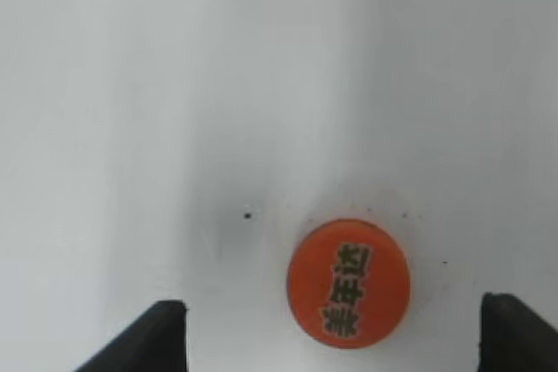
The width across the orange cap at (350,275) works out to 2.7 centimeters.
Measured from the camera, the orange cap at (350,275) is 12.7 centimeters away.
